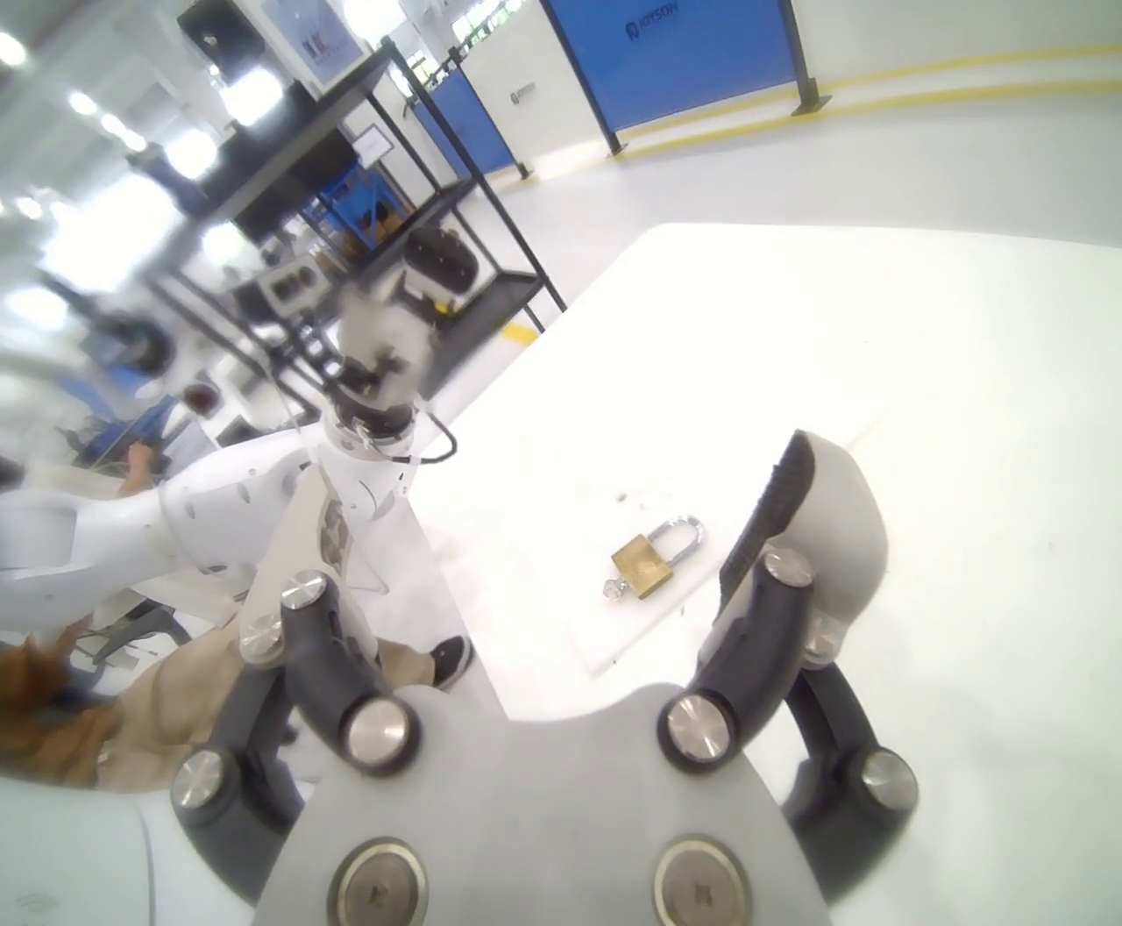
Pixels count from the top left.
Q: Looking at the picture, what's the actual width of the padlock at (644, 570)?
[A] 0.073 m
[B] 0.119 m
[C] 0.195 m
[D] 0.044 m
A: D
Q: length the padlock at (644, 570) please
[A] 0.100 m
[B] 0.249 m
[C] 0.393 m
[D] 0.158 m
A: A
